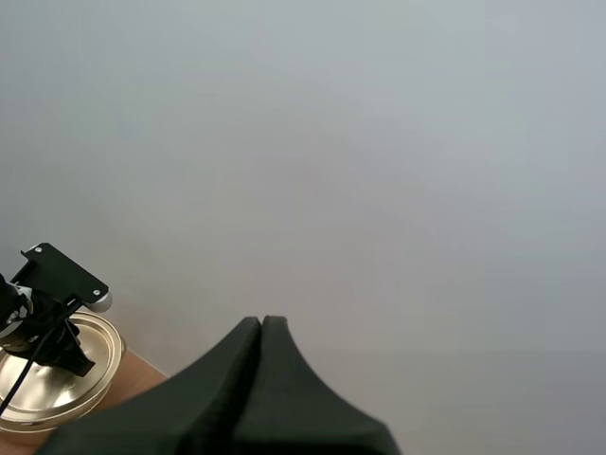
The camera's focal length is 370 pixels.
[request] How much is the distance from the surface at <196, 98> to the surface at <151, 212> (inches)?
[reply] Around 7.7 in
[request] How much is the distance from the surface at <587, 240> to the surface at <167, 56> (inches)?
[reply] Around 20.2 in
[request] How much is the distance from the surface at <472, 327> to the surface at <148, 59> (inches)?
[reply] Around 20.5 in
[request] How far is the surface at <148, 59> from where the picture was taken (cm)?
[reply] Around 47.2 cm
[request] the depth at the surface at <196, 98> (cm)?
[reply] Around 46.3 cm
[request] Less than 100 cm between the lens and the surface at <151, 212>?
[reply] Yep
